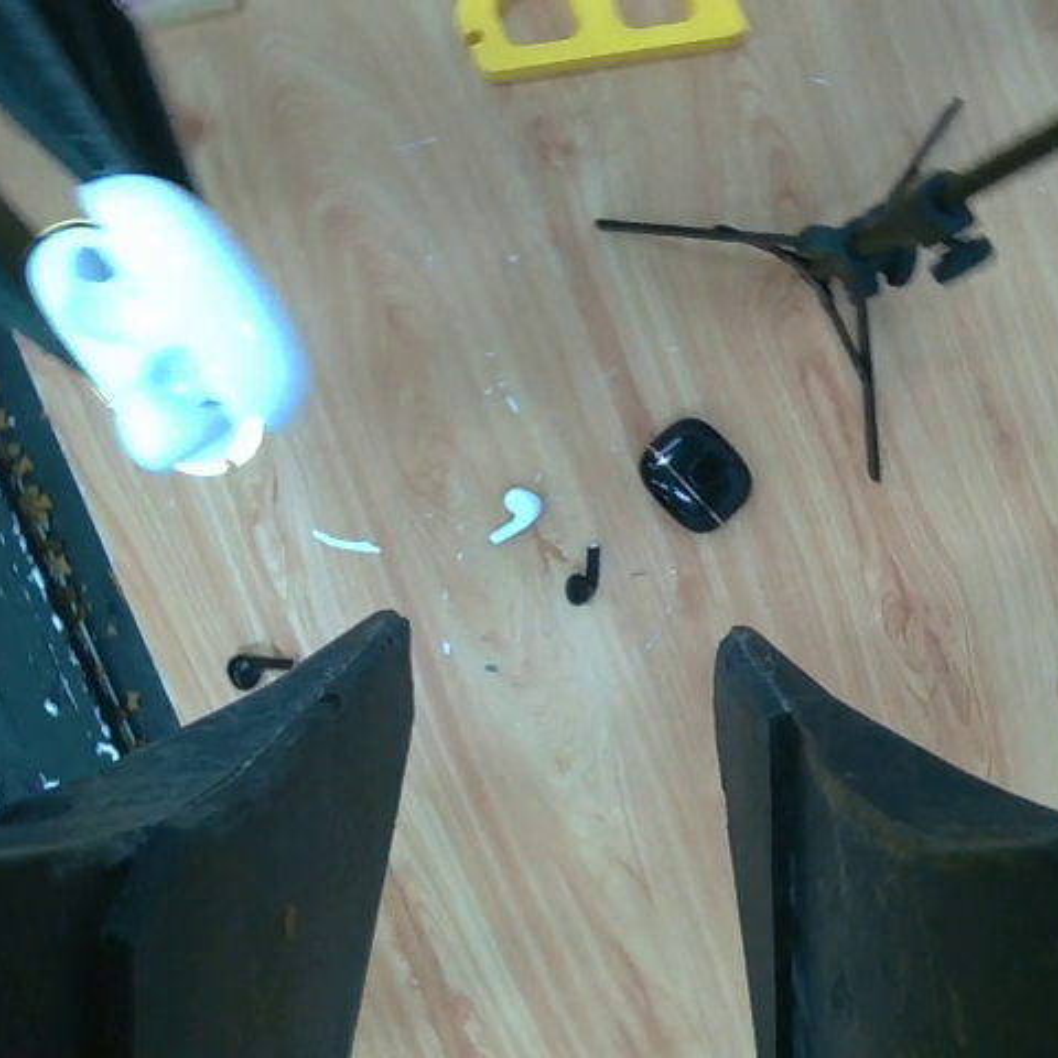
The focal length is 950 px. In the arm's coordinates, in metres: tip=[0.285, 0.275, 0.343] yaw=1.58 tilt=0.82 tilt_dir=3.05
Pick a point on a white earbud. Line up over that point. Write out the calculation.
White earbud: pixel (521, 501)
Going straight down, the gripper lands at: (523, 522)
Error right in the image ≈ -0.001 m
Error up in the image ≈ 0.010 m
Image right, in the arm's axes = (cos(yaw), sin(yaw)) = (cos(1.58), sin(1.58)) = (-0.009, 1.000)
Image up, in the arm's axes = (-sin(yaw), cos(yaw)) = (-1.000, -0.009)
Move = error right * image right + error up * image up = -0.001 * (-0.009, 1.000) + 0.010 * (-1.000, -0.009) = (-0.010, -0.001) m
Target = tip + move = (0.285, 0.275) + (-0.010, -0.001) = (0.275, 0.274) m
Length of the move = sqrt((-0.010)^2 + (-0.001)^2) = 0.010 m
Already lined up (within 0.02 m)? 0.010 < 0.02, so yes
